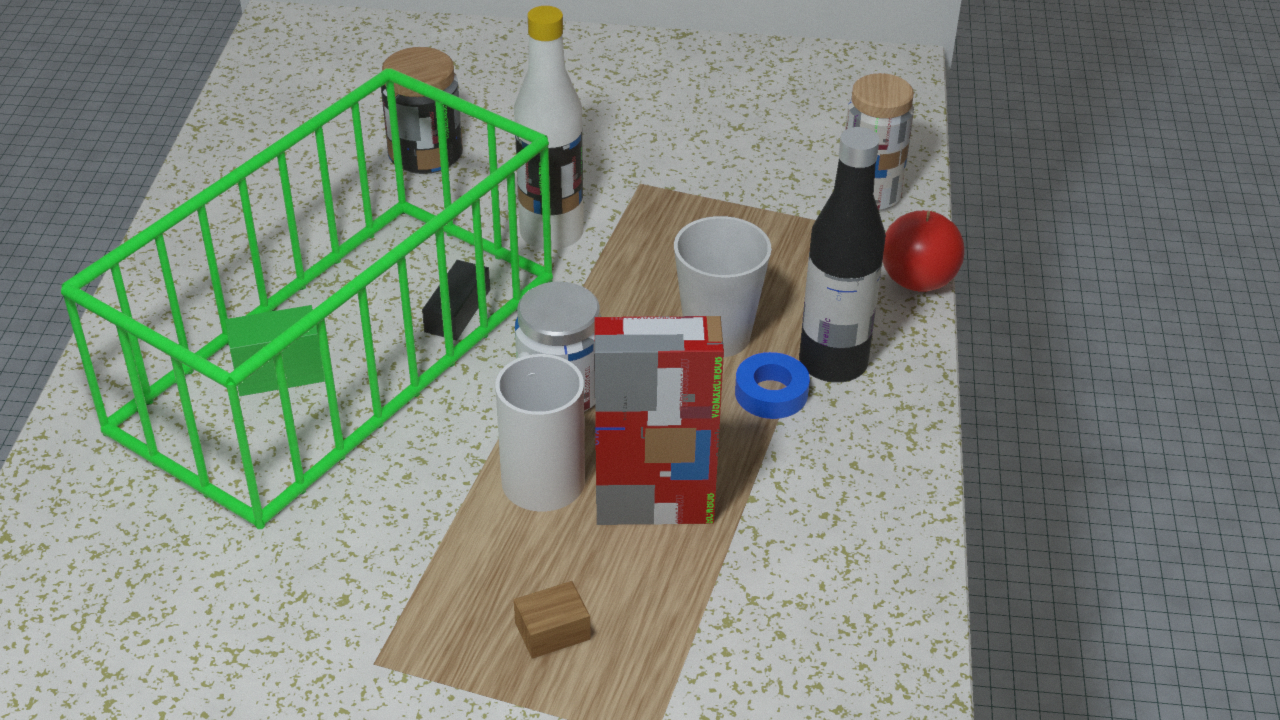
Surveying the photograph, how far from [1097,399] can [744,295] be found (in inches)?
55.72

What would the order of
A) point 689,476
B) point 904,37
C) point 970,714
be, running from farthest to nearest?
point 904,37, point 689,476, point 970,714

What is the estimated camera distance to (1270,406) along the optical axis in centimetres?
267.5

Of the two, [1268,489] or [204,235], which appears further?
[1268,489]

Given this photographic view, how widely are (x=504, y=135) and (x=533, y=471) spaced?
513 millimetres

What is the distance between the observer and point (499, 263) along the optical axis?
1.57 meters

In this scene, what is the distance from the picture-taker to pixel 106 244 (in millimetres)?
2940

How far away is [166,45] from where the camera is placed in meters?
3.41

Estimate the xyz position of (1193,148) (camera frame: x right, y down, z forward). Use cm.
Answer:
(103.1, -39.4, 318.5)

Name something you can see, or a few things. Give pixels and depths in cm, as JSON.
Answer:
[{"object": "box", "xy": [657, 418], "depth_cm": 125.3}]

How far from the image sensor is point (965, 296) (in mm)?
2864

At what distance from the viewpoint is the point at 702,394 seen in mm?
1238

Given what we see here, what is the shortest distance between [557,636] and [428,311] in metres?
0.36

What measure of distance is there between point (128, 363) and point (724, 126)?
2.250 feet

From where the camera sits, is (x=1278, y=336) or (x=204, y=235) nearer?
(x=204, y=235)

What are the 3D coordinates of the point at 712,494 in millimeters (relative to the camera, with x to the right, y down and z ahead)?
(56, 103, 1310)

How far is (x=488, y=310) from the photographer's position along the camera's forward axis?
151.8cm

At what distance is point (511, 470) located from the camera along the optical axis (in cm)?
132.2
